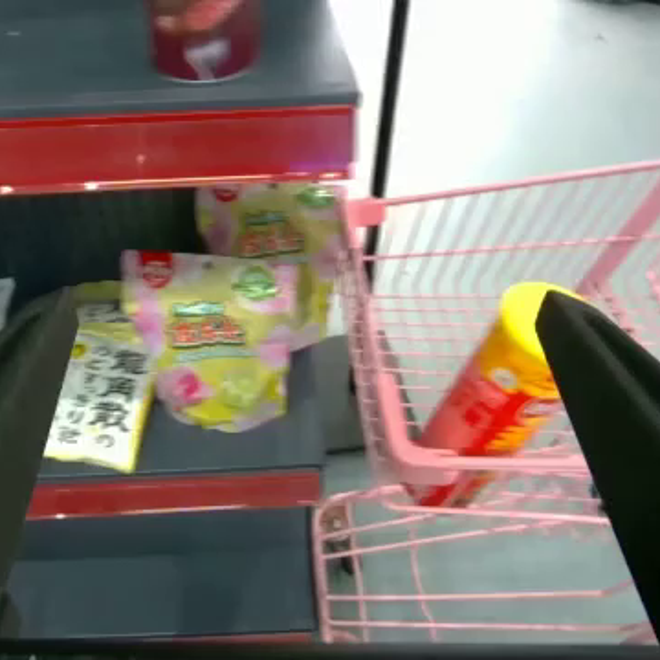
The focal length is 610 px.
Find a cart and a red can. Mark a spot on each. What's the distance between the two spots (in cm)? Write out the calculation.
Cart: pixel (503, 571), depth ≈ 106.2 cm
Red can: pixel (206, 30), depth ≈ 32.1 cm
Difference in the image plane ≈ 74.4 cm
Depth difference = 106.2 - 32.1 = 74.1 cm
Total distance = √(difference in the image plane² + depth difference²) = √(74.4² + 74.1²) = 105.0 cm
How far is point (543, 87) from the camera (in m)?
2.373
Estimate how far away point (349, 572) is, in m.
1.015
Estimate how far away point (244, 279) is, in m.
0.575
